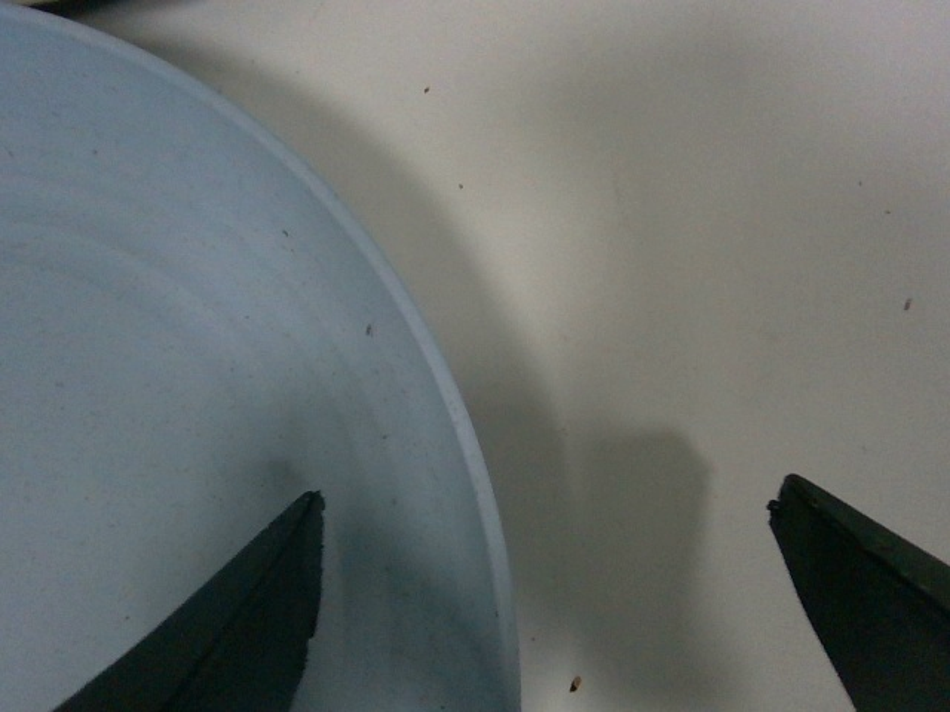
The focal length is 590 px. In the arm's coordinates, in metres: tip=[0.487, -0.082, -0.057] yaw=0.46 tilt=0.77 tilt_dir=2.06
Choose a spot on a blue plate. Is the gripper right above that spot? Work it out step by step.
Blue plate: pixel (195, 445)
Where the gripper would land: (519, 496)
Offset right in the image ≈ -0.059 m
Offset up in the image ≈ 0.008 m
Image right, in the arm's axes = (cos(yaw), sin(yaw)) = (cos(0.46), sin(0.46)) = (0.896, 0.444)
Image up, in the arm's axes = (-sin(yaw), cos(yaw)) = (-0.444, 0.896)
Move = offset right · image right + offset up · image up = -0.059 · (0.896, 0.444) + 0.008 · (-0.444, 0.896) = (-0.056, -0.019) m
Target = tip + move = (0.487, -0.082) + (-0.056, -0.019) = (0.431, -0.101) m
Length of the move = √((-0.056)² + (-0.019)²) = 0.059 m
Lined up (within 0.02 m)? 0.059 ≥ 0.02, so no
